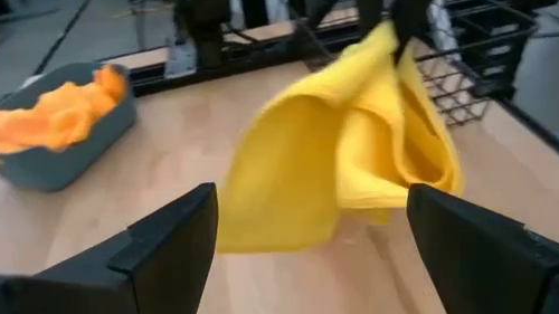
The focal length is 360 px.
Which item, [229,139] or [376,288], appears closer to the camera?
[376,288]

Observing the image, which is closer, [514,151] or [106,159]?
[514,151]

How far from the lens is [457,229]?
0.268 feet

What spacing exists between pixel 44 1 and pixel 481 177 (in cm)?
537.8

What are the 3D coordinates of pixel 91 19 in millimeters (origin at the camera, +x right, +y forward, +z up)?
(-1885, 3564, 1377)

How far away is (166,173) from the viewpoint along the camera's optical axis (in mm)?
465

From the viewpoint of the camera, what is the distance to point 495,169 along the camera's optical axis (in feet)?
1.280

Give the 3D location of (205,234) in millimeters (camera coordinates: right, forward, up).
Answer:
(-19, 93, -20)

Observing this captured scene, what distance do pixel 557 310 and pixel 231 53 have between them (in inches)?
25.21

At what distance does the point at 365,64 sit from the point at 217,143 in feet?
1.103

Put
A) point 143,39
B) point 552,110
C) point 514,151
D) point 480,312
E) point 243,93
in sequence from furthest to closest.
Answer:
1. point 143,39
2. point 552,110
3. point 243,93
4. point 514,151
5. point 480,312

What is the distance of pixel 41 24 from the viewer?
370.0 cm

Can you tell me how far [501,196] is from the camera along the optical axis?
364 mm

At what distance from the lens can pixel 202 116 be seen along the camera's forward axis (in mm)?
548

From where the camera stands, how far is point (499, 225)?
0.076 m

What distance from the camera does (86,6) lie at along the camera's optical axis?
3.951m

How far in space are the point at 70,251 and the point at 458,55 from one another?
1.952ft

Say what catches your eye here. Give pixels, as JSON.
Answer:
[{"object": "hanging towel", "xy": [346, 151]}]
